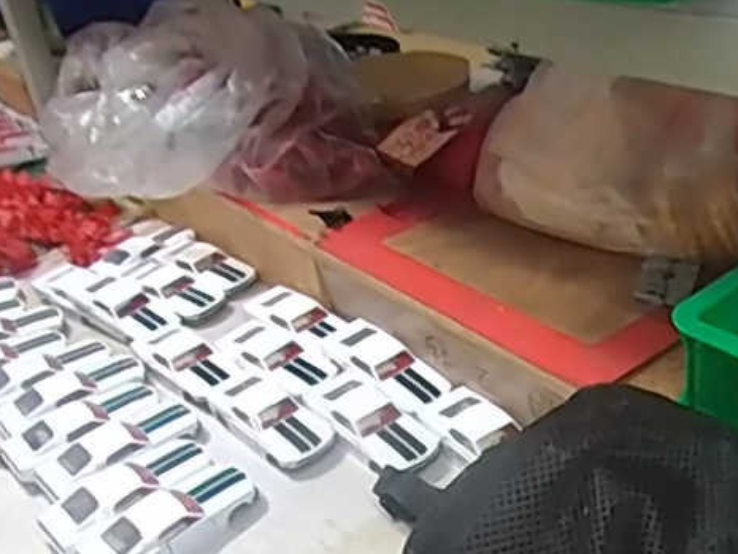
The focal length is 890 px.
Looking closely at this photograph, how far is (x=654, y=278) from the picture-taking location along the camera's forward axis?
694 mm

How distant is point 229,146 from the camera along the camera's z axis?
2.944 ft

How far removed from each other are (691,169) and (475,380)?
0.784 ft

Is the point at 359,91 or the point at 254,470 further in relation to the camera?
the point at 359,91

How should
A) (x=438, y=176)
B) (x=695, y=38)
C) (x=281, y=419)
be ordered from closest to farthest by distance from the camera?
1. (x=695, y=38)
2. (x=281, y=419)
3. (x=438, y=176)

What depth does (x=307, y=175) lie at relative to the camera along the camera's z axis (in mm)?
884

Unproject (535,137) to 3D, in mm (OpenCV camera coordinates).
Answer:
(144, -120, 768)

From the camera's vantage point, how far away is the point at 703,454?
410 mm

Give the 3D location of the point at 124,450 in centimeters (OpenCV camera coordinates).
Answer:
(-19.4, 13.8, 71.6)

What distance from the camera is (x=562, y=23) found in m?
0.769

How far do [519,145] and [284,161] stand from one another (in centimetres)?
23.2

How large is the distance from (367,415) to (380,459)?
0.146 feet

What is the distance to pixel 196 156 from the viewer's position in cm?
90.5

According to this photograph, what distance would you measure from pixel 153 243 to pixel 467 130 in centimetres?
38.6

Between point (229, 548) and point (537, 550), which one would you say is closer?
point (537, 550)

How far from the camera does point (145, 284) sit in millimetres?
934

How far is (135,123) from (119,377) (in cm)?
25.8

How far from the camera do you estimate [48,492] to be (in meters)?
0.700

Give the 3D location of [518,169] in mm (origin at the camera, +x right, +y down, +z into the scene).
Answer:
(131, -95, 784)

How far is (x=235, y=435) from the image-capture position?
72.3cm

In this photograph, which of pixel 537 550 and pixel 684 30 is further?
pixel 684 30

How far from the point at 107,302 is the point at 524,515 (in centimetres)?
61.7

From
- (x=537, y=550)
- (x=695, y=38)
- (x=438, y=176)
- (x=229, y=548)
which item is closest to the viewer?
(x=537, y=550)
